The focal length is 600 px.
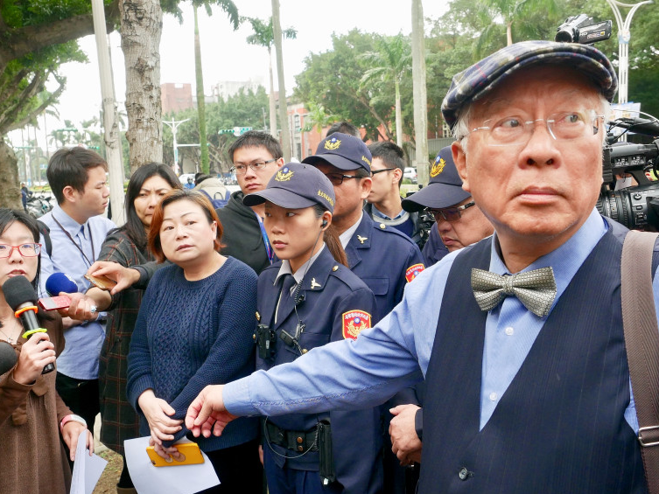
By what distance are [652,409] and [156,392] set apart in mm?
2253

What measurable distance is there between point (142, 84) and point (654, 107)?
92.6 ft

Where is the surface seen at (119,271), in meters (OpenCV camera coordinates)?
(-1.07, 0.13, 3.06)

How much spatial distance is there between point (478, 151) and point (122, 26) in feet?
21.1

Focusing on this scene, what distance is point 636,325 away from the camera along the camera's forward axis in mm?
1104

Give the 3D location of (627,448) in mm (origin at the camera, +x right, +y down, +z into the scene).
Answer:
(556, 377, 1088)

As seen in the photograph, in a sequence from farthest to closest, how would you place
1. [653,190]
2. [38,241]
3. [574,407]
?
[38,241] > [653,190] > [574,407]

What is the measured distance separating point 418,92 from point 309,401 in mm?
15375

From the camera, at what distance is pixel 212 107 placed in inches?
2861

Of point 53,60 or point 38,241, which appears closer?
point 38,241

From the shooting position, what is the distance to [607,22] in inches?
73.8

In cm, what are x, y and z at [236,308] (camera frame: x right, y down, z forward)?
(-43, 29, 278)

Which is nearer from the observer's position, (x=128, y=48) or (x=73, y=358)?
(x=73, y=358)

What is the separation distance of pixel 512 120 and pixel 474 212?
1.63m

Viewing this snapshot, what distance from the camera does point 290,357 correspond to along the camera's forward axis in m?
2.48

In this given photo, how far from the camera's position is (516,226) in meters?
1.26

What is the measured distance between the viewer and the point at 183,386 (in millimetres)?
2741

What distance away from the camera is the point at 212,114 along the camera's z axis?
2803 inches

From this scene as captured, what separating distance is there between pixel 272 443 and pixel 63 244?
86.8 inches

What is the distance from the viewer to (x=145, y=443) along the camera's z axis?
8.68 feet

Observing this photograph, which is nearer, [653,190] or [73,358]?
[653,190]

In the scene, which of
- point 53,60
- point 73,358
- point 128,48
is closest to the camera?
point 73,358

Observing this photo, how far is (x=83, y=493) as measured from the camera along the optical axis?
2495 millimetres
